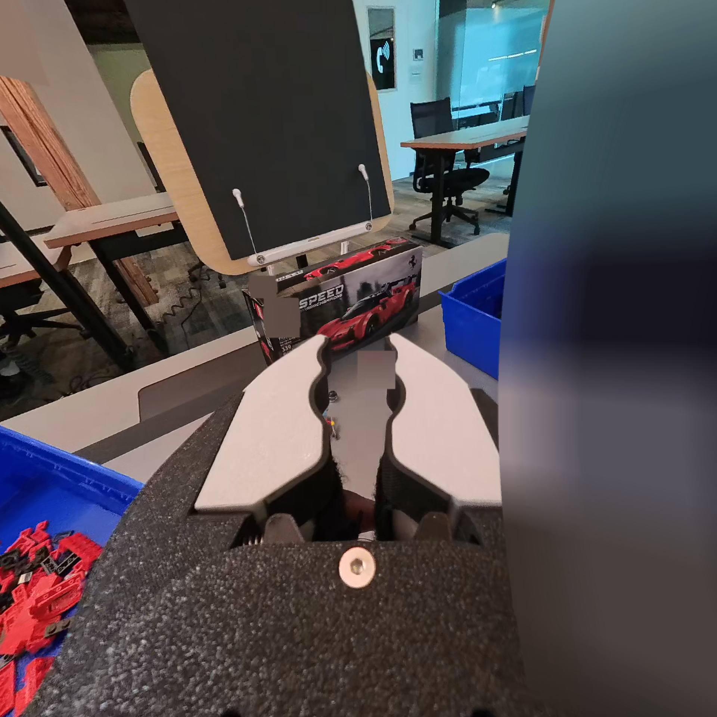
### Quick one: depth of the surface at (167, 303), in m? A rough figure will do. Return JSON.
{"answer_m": 2.38}

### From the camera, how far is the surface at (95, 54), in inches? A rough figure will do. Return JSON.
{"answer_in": 174}

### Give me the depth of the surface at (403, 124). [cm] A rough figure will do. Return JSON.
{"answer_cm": 469}

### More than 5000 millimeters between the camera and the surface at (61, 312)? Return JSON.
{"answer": false}

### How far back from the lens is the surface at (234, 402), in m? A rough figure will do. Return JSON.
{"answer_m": 0.09}

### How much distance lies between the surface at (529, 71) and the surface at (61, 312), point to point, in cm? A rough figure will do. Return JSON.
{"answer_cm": 673}

